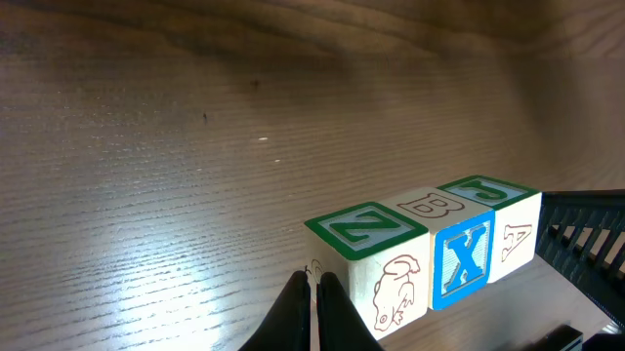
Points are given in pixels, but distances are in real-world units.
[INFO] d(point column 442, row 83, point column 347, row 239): 22.7 cm
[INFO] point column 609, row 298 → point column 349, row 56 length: 19.1 cm
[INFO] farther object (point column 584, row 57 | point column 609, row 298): point column 584, row 57
